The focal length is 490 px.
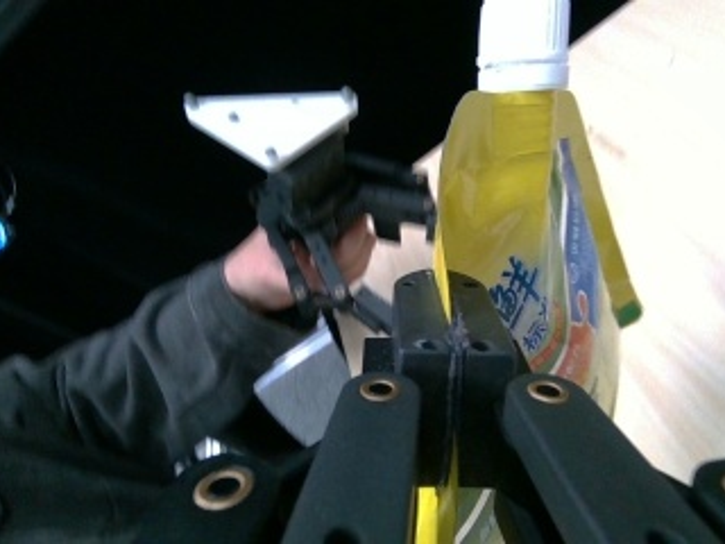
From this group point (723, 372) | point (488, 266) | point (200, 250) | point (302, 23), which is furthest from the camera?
point (200, 250)

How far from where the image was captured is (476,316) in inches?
3.65

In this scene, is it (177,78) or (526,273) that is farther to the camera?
(177,78)

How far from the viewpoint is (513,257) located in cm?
13.7

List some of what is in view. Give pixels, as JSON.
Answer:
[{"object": "pouch", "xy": [517, 171]}]

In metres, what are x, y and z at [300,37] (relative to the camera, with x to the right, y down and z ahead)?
(-0.118, -0.448, 0.944)

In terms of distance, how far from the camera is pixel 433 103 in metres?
1.080

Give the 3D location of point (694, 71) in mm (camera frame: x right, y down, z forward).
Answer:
(258, -156, 369)

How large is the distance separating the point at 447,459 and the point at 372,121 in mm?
1062

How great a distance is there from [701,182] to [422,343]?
1.084 feet

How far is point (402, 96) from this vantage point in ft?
3.464

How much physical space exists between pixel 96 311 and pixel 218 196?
400 millimetres

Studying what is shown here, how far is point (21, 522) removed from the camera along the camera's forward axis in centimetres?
35.9

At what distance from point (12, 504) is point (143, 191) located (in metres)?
0.804

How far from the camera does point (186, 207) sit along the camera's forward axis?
1.108 m

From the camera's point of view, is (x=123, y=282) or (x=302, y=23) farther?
(x=123, y=282)

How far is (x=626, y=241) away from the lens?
1.089 ft

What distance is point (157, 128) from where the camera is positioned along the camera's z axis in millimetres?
991
